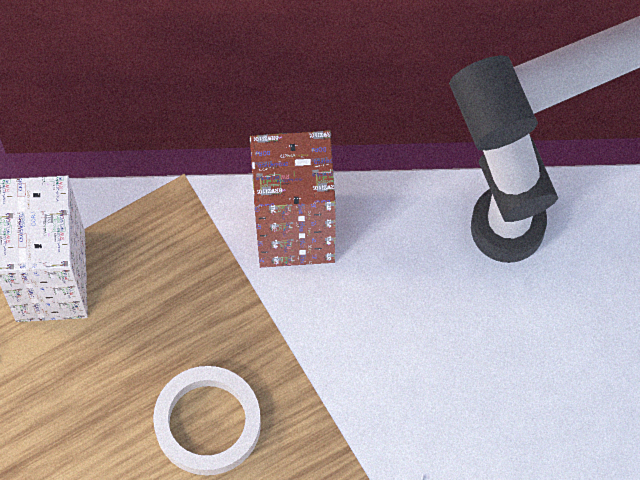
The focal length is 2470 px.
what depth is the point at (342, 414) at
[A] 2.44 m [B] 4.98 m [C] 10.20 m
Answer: A
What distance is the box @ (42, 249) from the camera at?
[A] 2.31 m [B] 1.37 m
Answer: A
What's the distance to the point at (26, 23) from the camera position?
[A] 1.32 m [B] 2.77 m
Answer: B
